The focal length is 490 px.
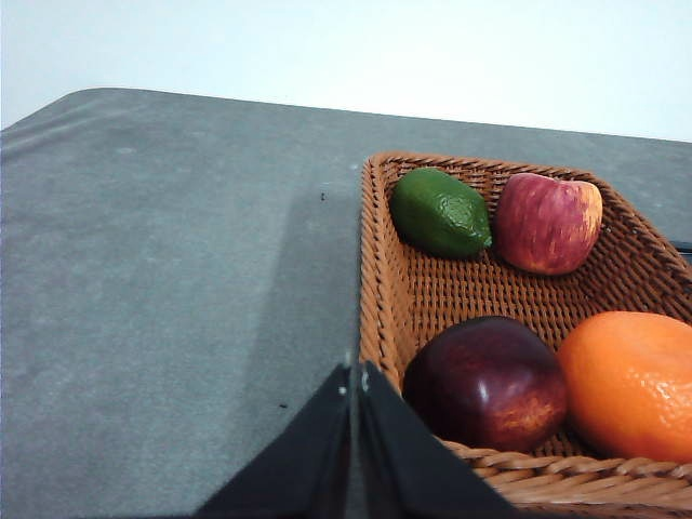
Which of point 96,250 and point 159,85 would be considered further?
point 159,85

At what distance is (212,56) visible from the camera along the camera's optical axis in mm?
666

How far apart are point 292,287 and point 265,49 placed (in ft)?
1.46

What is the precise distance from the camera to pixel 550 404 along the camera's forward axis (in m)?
0.20

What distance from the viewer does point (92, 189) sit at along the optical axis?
1.425 ft

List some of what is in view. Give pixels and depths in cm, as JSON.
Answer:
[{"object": "orange", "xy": [634, 383], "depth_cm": 20.5}, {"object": "red apple", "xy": [547, 222], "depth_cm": 32.6}, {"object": "dark plum-coloured fruit", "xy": [486, 383], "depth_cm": 19.5}]

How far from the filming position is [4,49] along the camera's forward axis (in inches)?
26.01

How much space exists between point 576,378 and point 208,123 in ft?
1.74

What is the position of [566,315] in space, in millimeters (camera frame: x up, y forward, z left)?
(-38, 330, -138)

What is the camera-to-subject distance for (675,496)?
164 millimetres

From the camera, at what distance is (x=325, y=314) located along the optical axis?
1.056 feet

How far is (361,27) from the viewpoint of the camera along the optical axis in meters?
0.65

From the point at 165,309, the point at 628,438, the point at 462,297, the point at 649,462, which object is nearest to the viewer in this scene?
the point at 649,462

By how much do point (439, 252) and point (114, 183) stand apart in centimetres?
30.2

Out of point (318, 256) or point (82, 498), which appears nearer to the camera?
point (82, 498)

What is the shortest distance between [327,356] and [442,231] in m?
0.12

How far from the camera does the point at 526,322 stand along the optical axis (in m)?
0.32

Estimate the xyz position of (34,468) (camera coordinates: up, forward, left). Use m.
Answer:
(-0.092, 0.215, 0.143)
